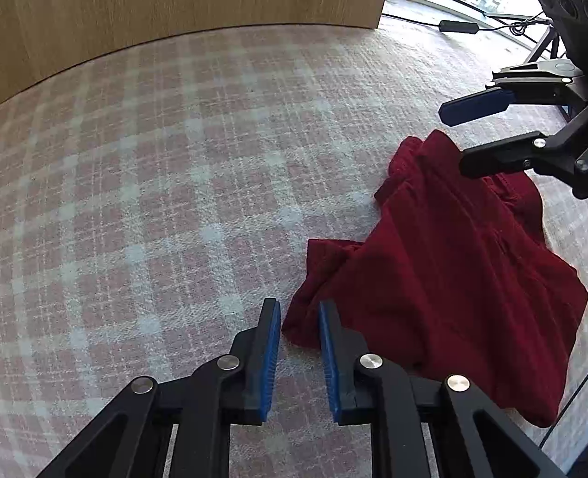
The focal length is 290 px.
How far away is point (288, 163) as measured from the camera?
17.3cm

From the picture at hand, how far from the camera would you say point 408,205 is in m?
0.15

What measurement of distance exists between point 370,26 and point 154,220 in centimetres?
30.1

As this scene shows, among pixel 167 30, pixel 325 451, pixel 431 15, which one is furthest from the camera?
pixel 431 15

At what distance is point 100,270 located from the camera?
13.5 centimetres

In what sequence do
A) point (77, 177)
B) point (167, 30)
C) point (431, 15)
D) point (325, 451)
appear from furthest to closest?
1. point (431, 15)
2. point (167, 30)
3. point (77, 177)
4. point (325, 451)

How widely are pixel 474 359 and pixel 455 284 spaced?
5.2 centimetres

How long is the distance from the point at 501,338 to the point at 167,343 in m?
0.20

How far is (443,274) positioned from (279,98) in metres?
0.16

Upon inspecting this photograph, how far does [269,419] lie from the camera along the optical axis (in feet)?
0.41

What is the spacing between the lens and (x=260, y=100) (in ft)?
0.62

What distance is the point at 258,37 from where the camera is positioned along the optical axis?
216 millimetres

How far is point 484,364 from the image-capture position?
0.14m

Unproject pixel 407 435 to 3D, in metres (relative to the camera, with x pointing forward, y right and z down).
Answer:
(0.050, 0.025, 0.044)

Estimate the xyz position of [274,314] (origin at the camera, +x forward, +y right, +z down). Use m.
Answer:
(0.105, -0.007, 0.028)

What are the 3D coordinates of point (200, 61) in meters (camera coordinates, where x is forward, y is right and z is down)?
(0.194, -0.077, -0.145)

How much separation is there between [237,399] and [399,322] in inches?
3.89

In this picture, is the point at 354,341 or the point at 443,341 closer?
the point at 354,341

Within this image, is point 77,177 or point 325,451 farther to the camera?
point 77,177

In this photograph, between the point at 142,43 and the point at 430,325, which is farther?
the point at 142,43

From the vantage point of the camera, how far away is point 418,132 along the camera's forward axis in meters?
0.20

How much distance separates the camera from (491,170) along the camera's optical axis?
0.13 meters

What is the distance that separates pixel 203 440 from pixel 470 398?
68 mm
